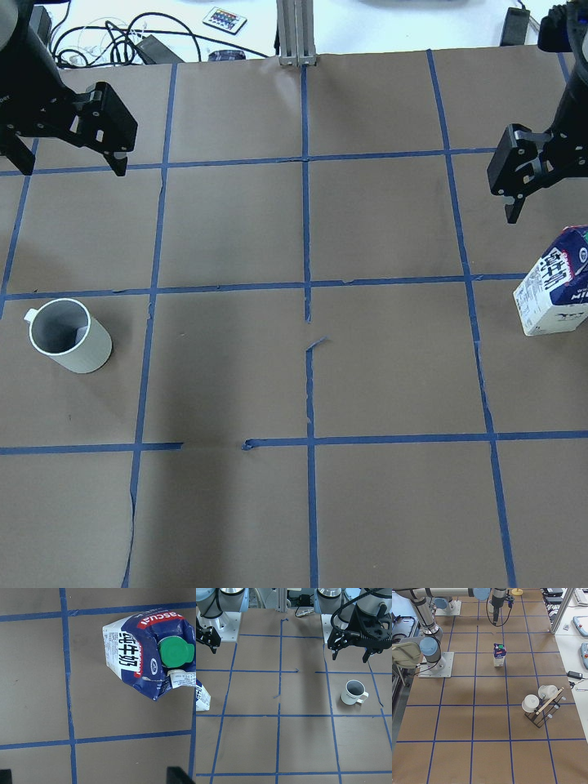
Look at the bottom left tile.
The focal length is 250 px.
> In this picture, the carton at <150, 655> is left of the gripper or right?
right
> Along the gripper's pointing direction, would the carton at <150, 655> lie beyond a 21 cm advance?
Nope
